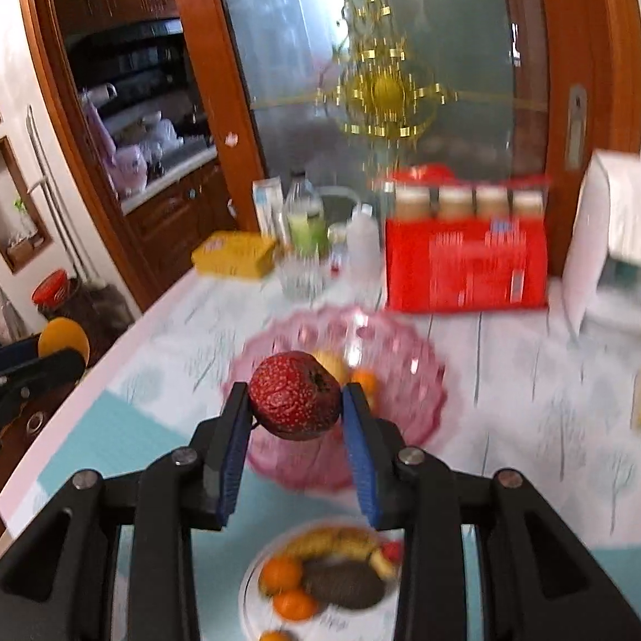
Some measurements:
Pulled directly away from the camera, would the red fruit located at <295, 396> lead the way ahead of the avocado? no
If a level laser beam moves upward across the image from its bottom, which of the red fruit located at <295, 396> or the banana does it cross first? the banana
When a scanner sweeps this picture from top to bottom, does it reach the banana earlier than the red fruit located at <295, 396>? no
